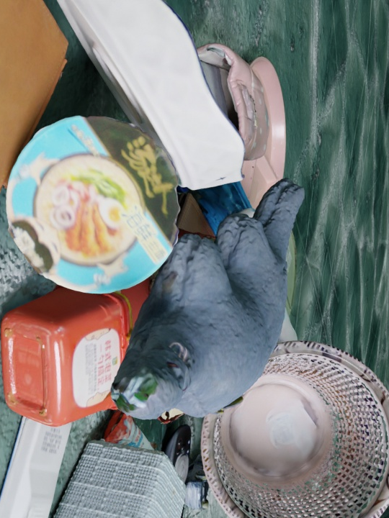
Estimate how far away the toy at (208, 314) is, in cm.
49.4
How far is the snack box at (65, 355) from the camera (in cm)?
47.5
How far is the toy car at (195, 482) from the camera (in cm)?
79.7
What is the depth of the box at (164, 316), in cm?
61.4
